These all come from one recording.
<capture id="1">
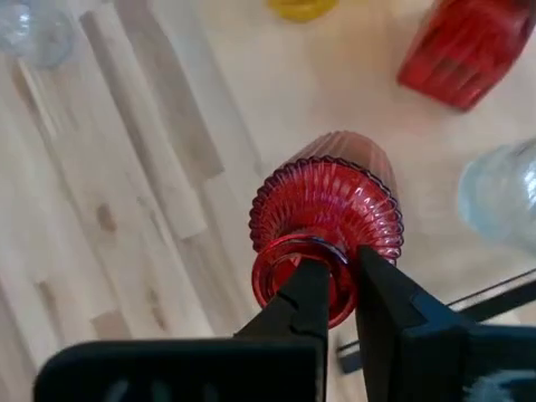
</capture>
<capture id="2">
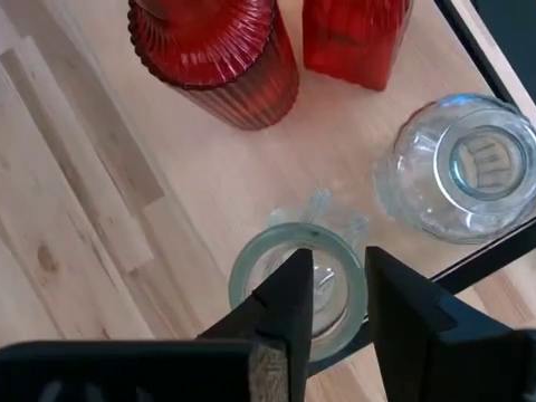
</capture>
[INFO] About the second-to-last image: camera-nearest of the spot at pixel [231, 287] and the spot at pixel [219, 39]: The spot at pixel [219, 39]
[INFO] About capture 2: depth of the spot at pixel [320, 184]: 22cm
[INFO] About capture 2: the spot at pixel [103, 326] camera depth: 41cm
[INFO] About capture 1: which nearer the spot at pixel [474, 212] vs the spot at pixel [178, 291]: The spot at pixel [474, 212]
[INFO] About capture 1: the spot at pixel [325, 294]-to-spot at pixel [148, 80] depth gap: 35cm
